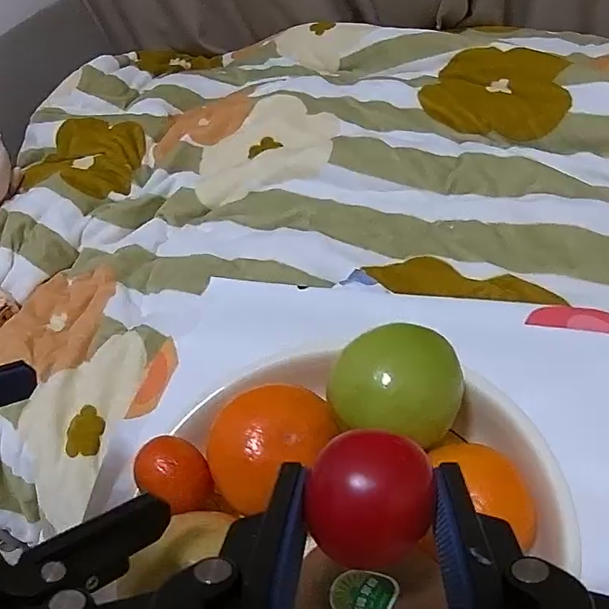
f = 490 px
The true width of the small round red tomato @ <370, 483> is 2.9 cm.
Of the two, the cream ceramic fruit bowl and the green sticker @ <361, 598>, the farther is the cream ceramic fruit bowl.
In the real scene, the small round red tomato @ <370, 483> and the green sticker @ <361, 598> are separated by 5.3 cm, point to point.
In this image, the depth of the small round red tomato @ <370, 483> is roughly 10.2 cm.
